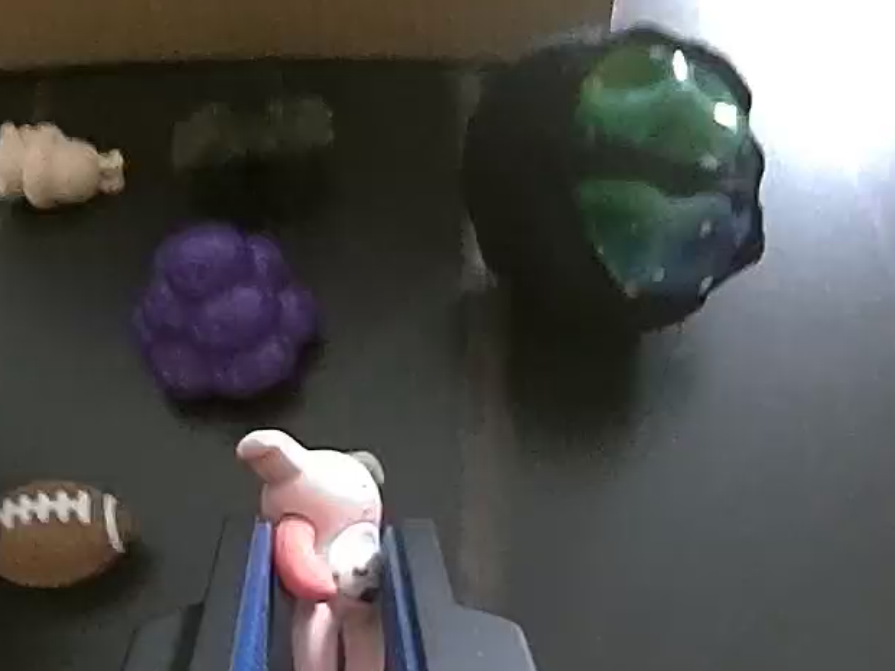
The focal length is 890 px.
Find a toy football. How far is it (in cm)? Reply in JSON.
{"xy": [55, 534], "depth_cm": 15.7}
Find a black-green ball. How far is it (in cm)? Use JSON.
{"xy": [625, 173], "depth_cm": 15.2}
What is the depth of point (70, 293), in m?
0.215
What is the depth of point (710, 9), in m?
0.265
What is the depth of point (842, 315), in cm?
18.9
